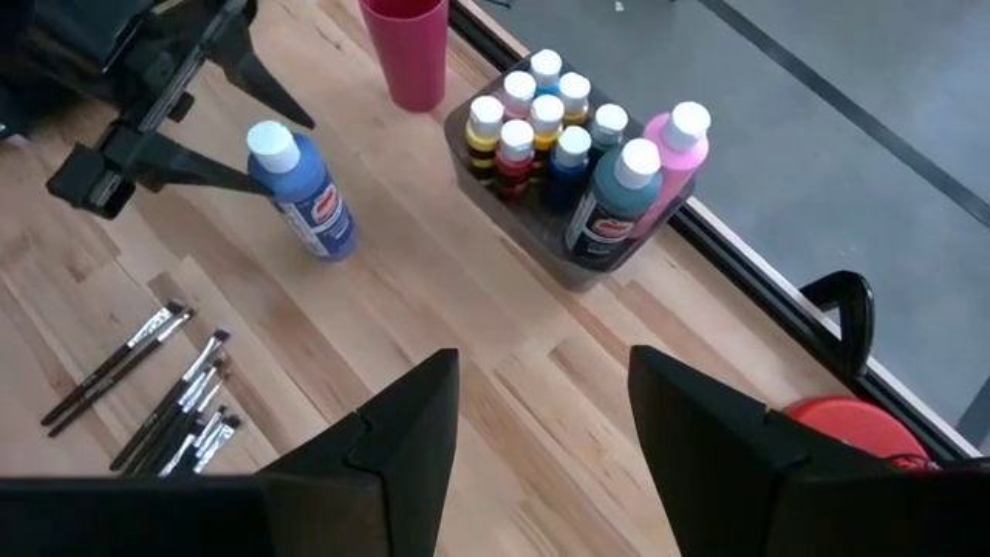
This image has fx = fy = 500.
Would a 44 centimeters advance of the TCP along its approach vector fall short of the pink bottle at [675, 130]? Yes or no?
no
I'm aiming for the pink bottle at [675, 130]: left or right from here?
Pretty sure it's right.
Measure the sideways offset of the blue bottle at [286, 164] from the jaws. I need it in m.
Should be 0.158 meters to the left.
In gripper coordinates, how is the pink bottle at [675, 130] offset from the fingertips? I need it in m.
It's 0.108 meters to the right, 0.032 meters up and 0.270 meters forward.
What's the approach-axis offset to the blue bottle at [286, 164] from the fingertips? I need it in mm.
About 244 millimeters, forward only.
